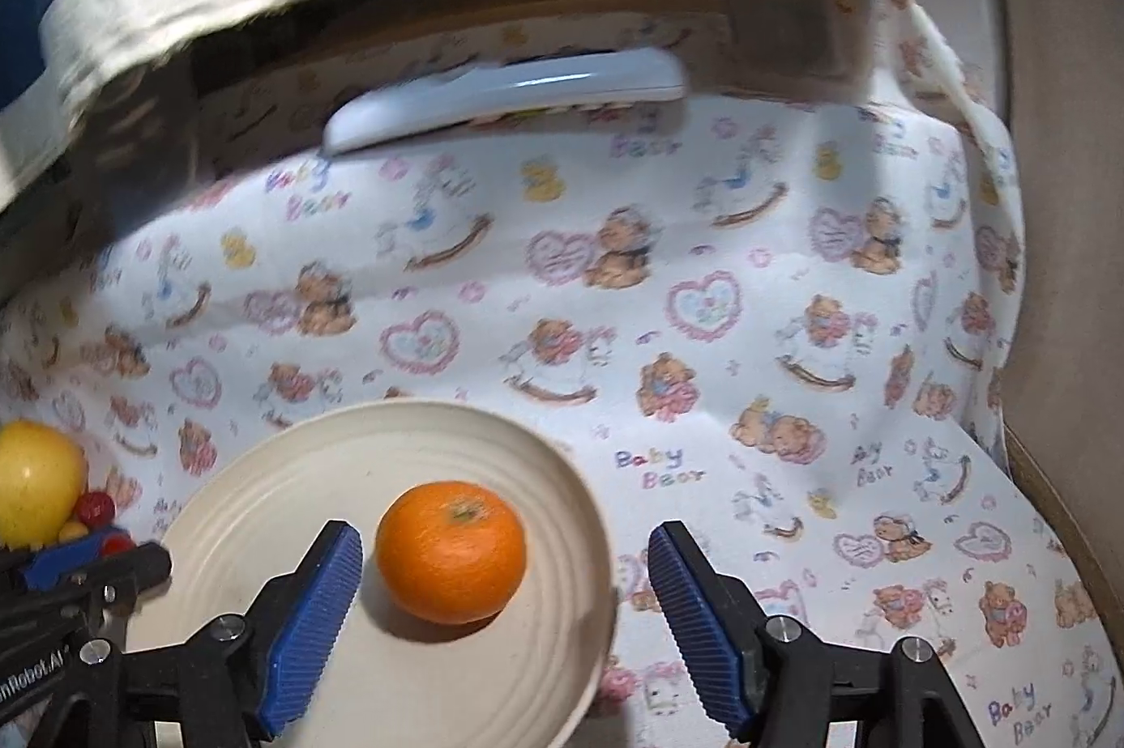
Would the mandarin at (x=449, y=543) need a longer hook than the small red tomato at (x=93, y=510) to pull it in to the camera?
no

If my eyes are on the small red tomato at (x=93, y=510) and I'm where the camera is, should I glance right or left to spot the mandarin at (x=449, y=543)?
right

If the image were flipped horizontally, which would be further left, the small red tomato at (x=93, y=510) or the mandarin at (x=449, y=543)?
the mandarin

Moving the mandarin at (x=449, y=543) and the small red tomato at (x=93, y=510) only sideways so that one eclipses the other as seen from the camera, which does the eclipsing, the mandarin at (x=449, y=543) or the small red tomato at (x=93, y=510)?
the mandarin

